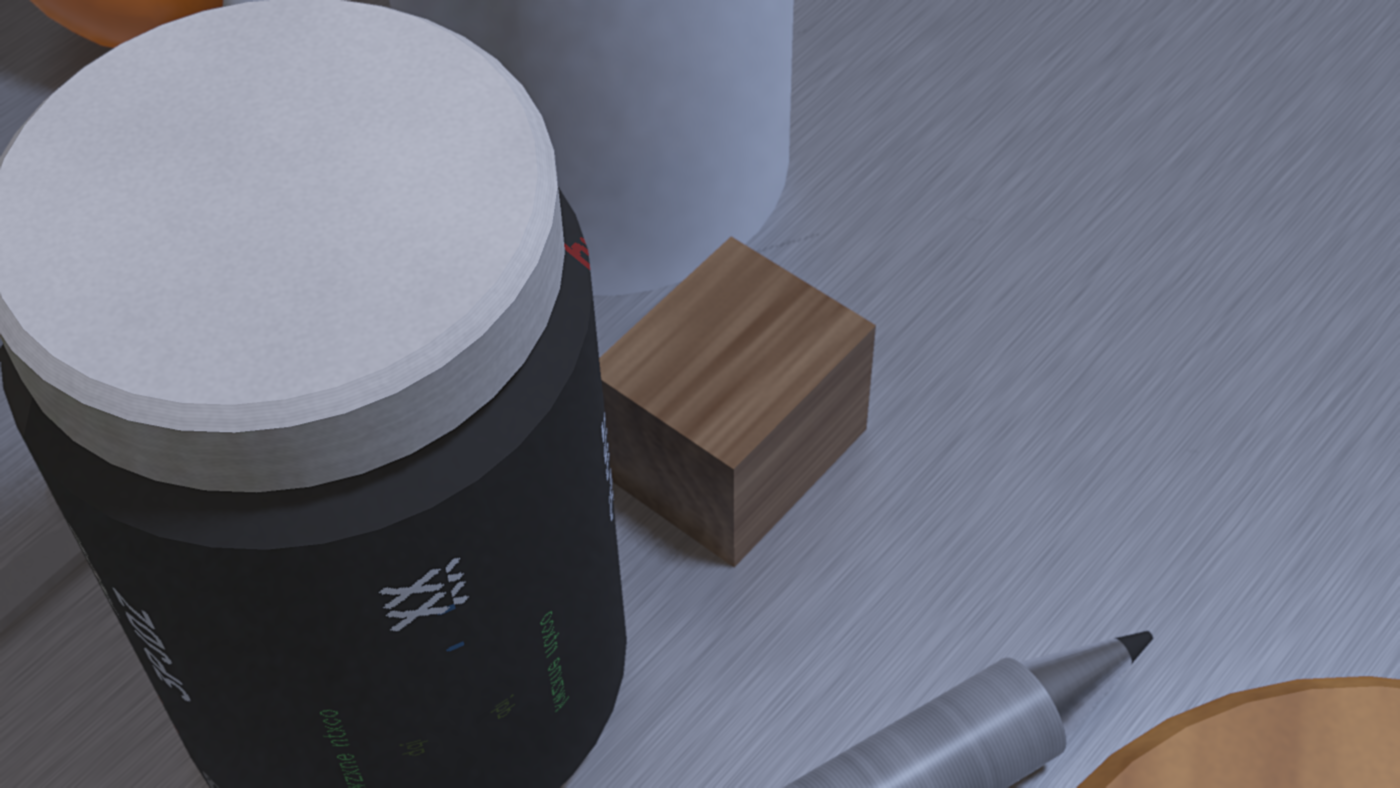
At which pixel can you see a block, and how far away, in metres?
[735,398], 0.295 metres

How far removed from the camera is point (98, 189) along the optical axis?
0.694 feet

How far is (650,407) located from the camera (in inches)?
11.60

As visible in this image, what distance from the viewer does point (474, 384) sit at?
0.673 ft

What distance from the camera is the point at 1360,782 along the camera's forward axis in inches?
5.84

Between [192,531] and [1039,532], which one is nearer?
[192,531]

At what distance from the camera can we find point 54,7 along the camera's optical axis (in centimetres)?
35.7

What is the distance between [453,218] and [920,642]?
12.6 centimetres

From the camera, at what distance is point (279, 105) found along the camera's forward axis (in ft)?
0.718

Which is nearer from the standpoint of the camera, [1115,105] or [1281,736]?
[1281,736]

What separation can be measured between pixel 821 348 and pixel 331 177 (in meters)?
0.109

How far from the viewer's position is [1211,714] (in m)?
0.152

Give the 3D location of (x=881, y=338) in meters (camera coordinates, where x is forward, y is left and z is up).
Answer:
(0.338, -0.032, 0.010)

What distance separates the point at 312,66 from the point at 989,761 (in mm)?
136

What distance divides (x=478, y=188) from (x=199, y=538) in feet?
0.160

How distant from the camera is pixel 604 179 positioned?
0.320m

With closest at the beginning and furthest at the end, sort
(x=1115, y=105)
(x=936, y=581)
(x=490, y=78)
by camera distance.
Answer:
(x=490, y=78), (x=936, y=581), (x=1115, y=105)

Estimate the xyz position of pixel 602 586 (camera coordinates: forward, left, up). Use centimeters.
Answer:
(26.2, 1.3, -2.6)
